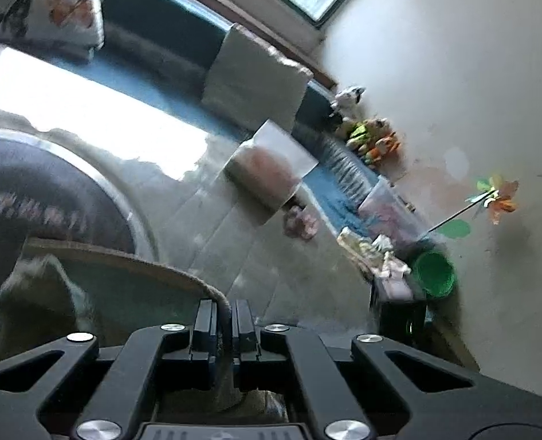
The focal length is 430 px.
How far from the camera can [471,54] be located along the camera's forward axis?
2129 millimetres

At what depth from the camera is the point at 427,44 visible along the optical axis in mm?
2351

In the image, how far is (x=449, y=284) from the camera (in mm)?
1984

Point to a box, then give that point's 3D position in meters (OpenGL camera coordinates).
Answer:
(271, 170), at (0.002, 0.085, -0.734)

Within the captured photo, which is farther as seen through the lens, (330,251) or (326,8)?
(326,8)

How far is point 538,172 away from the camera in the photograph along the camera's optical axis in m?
1.792

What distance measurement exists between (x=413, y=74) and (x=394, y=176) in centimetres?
64.4

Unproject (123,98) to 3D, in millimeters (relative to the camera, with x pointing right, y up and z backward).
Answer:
(-249, 207, -679)

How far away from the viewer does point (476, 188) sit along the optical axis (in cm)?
202.7

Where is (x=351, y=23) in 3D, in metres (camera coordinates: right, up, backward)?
(0.609, 1.411, -2.837)

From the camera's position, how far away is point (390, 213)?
209.5cm

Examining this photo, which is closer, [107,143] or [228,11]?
[107,143]

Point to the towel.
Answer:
[105, 279]

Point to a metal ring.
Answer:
(20, 198)

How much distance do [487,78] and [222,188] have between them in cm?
199.9

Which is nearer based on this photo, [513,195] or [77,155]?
[77,155]

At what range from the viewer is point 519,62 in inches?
74.92

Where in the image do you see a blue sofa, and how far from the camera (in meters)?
(152,21), 1.788 meters

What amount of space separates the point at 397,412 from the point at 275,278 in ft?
1.719

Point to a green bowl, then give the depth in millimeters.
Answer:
(436, 272), 2030 millimeters

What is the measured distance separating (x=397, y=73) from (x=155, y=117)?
7.117 ft

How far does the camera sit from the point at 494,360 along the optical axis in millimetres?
1794
